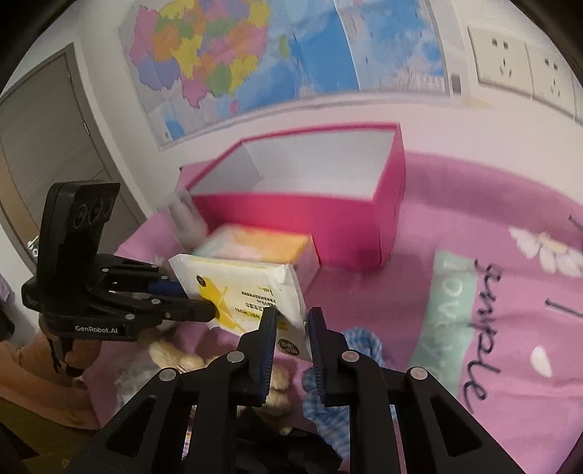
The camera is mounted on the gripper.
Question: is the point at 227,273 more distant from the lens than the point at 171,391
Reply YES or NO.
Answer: YES

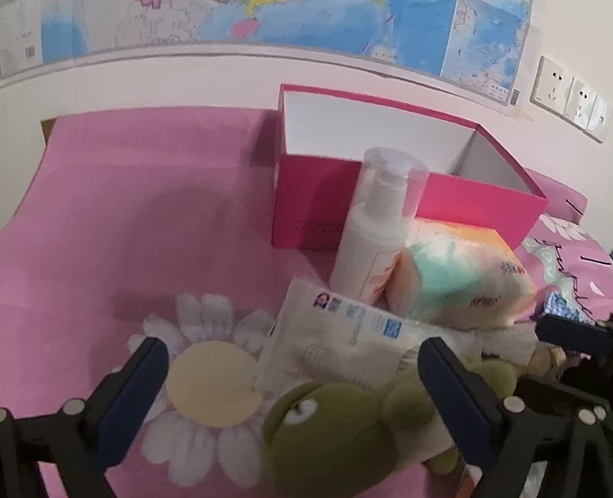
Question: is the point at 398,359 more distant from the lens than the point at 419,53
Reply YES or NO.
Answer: NO

